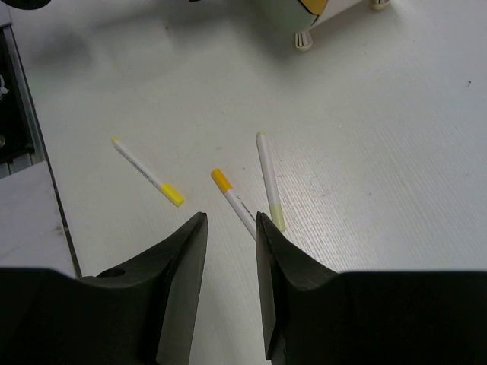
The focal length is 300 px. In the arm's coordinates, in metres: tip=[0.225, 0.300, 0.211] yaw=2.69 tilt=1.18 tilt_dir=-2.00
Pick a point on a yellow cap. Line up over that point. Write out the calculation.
Yellow cap: at (217, 175)
Going straight down, the gripper lands at: (245, 251)
Gap right in the picture ~ -0.034 m
Gap up in the picture ~ 0.088 m
Picture right, in the arm's axes = (cos(yaw), sin(yaw)) = (cos(2.69), sin(2.69)) = (-0.900, 0.436)
Picture up, in the arm's axes = (-sin(yaw), cos(yaw)) = (-0.436, -0.900)
Move = gap right * picture right + gap up * picture up = -0.034 * (-0.900, 0.436) + 0.088 * (-0.436, -0.900) = (-0.008, -0.094) m
New position = tip + move = (0.225, 0.300) + (-0.008, -0.094) = (0.217, 0.206) m
Length of the move = sqrt((-0.008)**2 + (-0.094)**2) = 0.094 m
Already lined up (within 0.02 m)? 0.094 >= 0.02, so no
